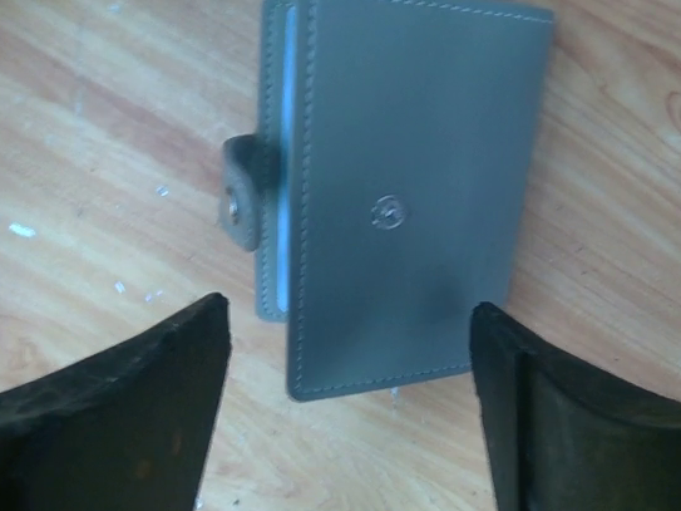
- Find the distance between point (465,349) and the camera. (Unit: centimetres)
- roughly 15.8 centimetres
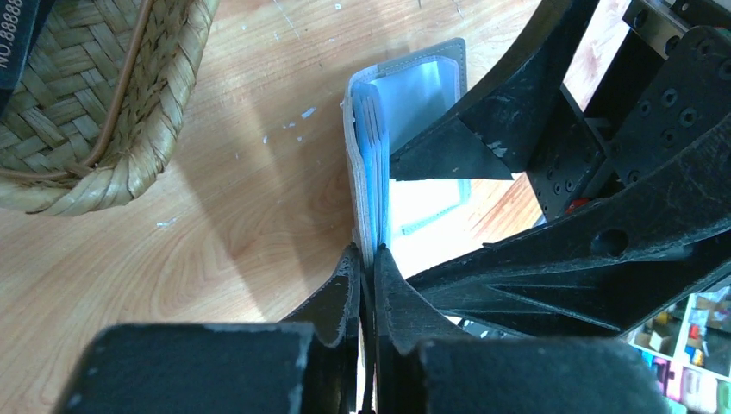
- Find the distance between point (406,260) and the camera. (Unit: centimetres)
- roughly 25.0 centimetres
